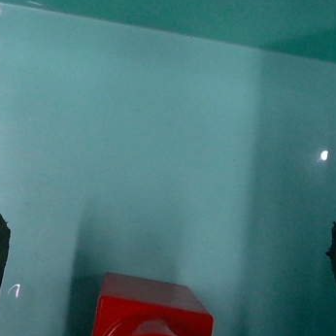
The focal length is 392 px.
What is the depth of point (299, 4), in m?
0.123
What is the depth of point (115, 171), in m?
0.143
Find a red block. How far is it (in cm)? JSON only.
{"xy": [151, 314], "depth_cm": 10.0}
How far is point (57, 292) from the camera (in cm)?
13.4
